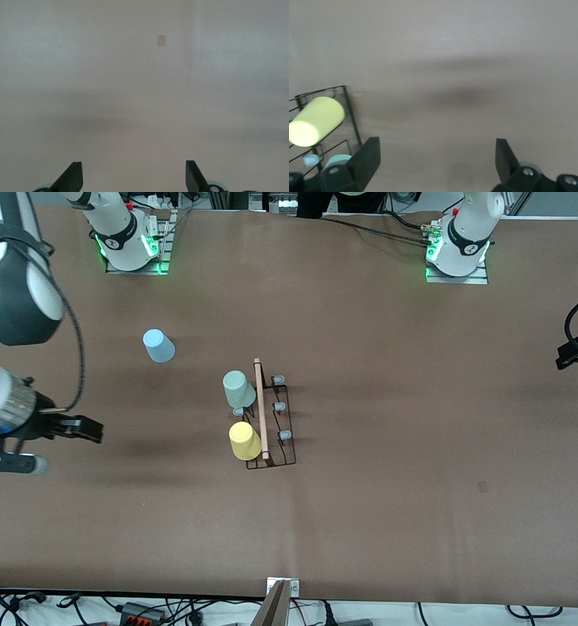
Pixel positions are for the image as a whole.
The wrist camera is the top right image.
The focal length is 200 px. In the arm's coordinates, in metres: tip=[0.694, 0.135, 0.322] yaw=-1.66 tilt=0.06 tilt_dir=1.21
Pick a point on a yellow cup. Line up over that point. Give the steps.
Yellow cup: pixel (316, 121)
Where the gripper would land: (455, 82)
Gap right in the picture ≈ -0.254 m
Gap up in the picture ≈ -0.051 m
Picture right, in the arm's axes = (cos(yaw), sin(yaw)) = (cos(-1.66), sin(-1.66)) = (-0.089, -0.996)
Picture up, in the arm's axes = (-sin(yaw), cos(yaw)) = (0.996, -0.089)
Move = gap right * picture right + gap up * picture up = -0.254 * (-0.089, -0.996) + (-0.051) * (0.996, -0.089) = (-0.028, 0.258) m
New position = tip + move = (0.694, 0.135) + (-0.028, 0.258) = (0.666, 0.393) m
Length of the move = sqrt((-0.028)^2 + 0.258^2) = 0.260 m
Lined up to begin with (within 0.02 m)? 0.260 >= 0.02, so no
